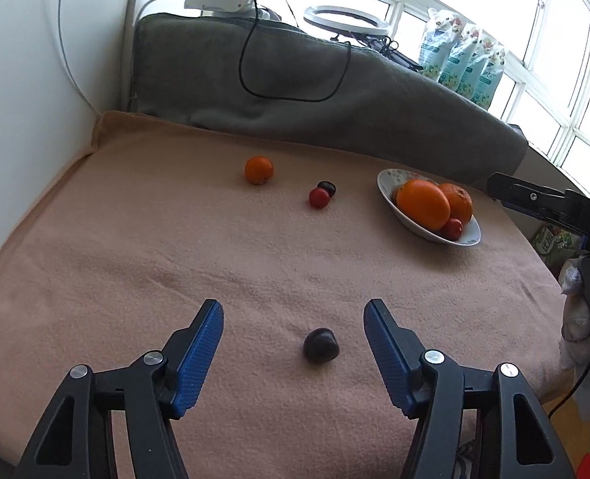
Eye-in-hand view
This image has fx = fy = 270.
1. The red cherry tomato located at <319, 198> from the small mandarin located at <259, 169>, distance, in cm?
8.3cm.
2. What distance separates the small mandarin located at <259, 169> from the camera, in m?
0.326m.
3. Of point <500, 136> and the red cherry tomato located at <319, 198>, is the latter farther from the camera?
No.
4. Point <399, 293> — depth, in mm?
252mm.
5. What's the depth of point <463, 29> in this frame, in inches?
17.7in.
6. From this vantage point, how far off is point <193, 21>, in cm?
29.5cm.
